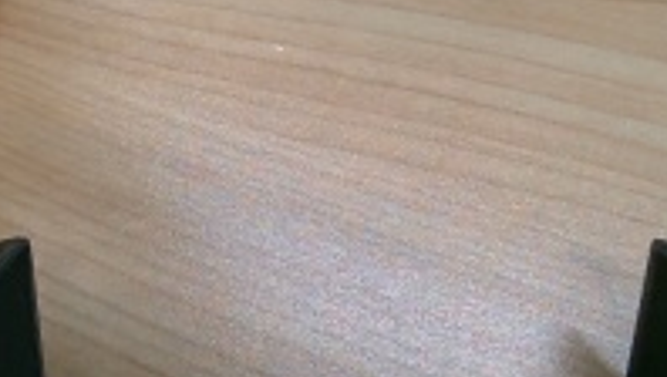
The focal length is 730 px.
depth to the surface at [5, 18] ... 0.133 m
depth margin the surface at [436, 38] over the surface at [85, 203] ... 0.022 m
the surface at [621, 267] depth (from camera) ... 0.114 m
how much farther the surface at [89, 119] is than the surface at [38, 358] ... 0.030 m
distance from the surface at [38, 358] to the surface at [89, 119] ... 0.046 m
the surface at [335, 291] depth estimate ... 0.109 m
